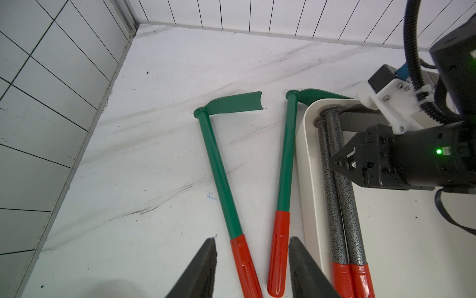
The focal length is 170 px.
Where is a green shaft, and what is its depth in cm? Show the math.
Position in the image: (228, 208)
Edge pixels: (201, 110), (236, 237)
Span in pixels = sqrt((236 - 201)**2 + (237 - 110)**2) = 132 px
True span ~ 22.1 cm
Depth = focal length * true span / span in pixels = 170 * 22.1 / 132 = 28.5 cm
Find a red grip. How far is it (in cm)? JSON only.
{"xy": [242, 256], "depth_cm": 24.4}
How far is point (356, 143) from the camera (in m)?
0.21
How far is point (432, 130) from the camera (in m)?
0.16
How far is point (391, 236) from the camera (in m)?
0.28
